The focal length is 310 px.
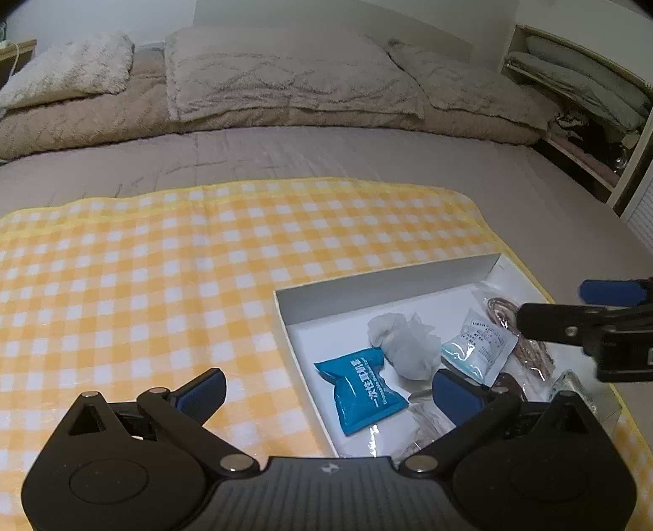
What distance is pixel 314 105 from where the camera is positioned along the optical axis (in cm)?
70.7

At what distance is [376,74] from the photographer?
0.767 m

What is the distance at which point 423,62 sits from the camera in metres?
0.911

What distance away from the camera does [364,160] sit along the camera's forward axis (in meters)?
0.619

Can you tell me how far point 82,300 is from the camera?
259mm

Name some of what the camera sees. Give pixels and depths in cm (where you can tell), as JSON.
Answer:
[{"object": "coiled cable", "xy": [526, 344]}, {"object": "blue packet", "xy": [364, 389], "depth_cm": 23.2}, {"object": "crumpled white soft wad", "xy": [403, 343], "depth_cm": 24.1}, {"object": "white open box", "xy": [385, 284], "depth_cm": 31.0}, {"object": "yellow checked cloth", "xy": [162, 261], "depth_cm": 32.3}, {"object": "pale blue-and-clear sachet", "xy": [477, 349]}]

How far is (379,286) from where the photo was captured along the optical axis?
0.306 meters

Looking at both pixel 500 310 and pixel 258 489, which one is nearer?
pixel 258 489

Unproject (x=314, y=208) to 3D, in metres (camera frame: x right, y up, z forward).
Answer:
(-0.018, 0.081, 0.441)

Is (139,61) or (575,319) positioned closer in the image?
(575,319)

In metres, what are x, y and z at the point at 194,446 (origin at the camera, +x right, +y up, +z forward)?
(-0.033, -0.043, 0.062)

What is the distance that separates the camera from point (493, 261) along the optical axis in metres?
0.383

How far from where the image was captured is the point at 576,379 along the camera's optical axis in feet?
0.800

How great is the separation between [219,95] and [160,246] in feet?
1.473

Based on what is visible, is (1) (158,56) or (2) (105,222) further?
(1) (158,56)

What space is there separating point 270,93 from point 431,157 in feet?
1.378

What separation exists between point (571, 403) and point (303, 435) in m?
0.196

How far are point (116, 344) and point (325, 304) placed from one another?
0.673 feet
